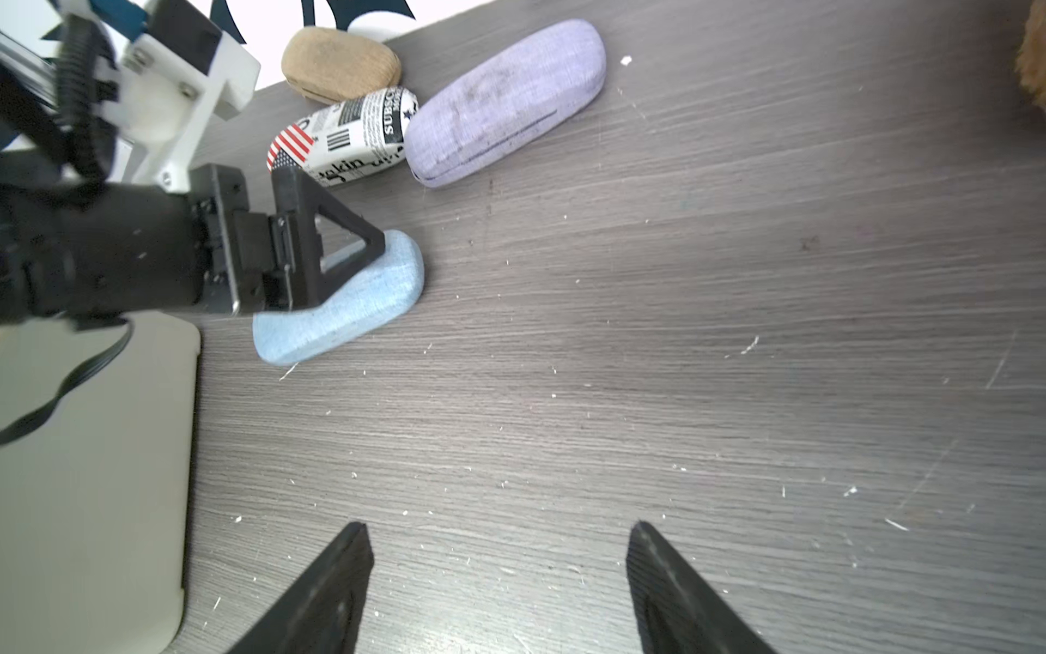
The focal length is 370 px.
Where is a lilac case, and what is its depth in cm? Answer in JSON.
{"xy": [531, 85], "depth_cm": 25.0}
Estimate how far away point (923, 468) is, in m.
0.16
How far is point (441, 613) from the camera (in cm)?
22.0
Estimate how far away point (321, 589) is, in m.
0.07
